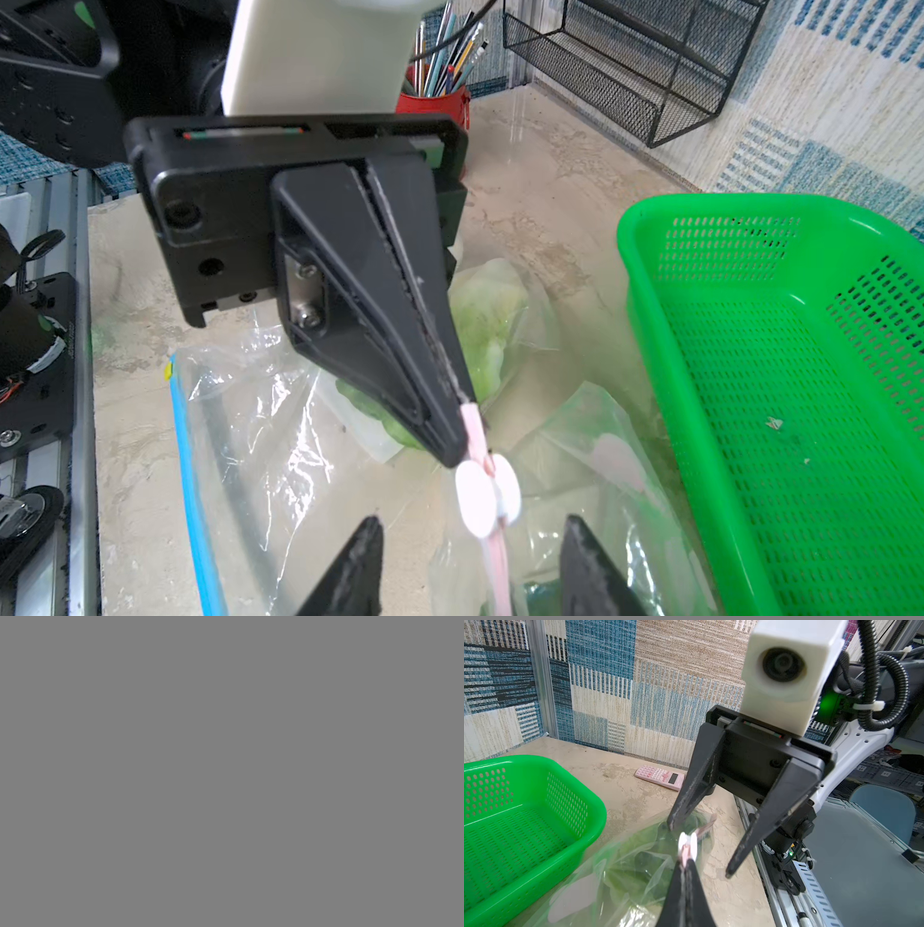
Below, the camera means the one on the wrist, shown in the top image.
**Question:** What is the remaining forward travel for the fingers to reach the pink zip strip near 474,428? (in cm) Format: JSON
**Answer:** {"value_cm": 1.8}

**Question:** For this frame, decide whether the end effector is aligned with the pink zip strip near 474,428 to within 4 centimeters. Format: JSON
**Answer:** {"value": true}

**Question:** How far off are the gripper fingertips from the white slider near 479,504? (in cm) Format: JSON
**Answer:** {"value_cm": 0.9}

